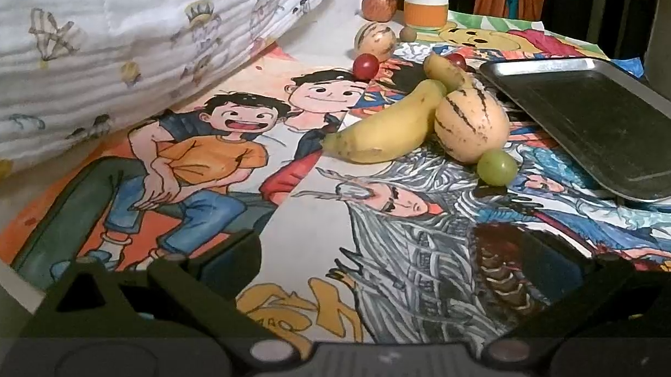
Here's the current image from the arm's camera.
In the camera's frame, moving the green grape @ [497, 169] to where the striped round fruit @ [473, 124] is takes 14 mm left, 29 mm up and 10 mm forward.
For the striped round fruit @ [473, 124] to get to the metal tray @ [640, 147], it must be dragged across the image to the right.
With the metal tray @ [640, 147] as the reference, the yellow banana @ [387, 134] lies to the left in the picture.
